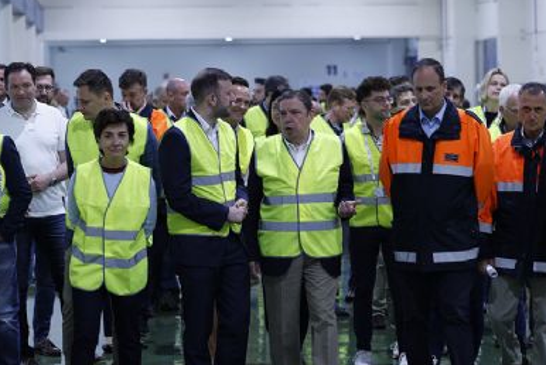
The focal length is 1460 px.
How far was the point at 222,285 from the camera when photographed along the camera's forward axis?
23.7ft

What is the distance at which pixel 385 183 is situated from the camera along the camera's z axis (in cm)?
730

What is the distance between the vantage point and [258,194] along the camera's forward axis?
7348 mm

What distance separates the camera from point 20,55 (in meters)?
25.4

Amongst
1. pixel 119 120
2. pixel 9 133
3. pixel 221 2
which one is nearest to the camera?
pixel 119 120

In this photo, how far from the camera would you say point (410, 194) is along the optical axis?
701 centimetres

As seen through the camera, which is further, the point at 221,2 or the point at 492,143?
the point at 221,2

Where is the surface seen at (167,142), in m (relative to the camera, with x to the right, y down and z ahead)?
(-0.51, -0.20, 7.11)

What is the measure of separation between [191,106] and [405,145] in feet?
3.55

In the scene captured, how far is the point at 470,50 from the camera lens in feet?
99.6

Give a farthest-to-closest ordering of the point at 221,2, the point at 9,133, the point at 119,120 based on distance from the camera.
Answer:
the point at 221,2
the point at 9,133
the point at 119,120

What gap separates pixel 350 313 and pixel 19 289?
3.38m

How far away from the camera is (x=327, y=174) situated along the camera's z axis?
23.9 ft

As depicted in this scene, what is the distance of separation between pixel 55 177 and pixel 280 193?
156 centimetres

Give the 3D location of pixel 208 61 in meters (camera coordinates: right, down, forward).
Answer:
(-1.46, -2.74, 33.08)

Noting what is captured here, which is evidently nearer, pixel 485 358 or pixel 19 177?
pixel 19 177

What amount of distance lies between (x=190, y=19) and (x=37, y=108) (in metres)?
22.8

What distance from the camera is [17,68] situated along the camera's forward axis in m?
8.23

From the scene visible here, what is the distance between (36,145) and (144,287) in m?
1.60

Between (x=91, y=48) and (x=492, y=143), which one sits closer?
(x=492, y=143)

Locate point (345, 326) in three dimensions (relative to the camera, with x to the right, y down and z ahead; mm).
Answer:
(521, 1027, 10420)

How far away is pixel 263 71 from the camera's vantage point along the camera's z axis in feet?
108

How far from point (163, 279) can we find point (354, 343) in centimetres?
222
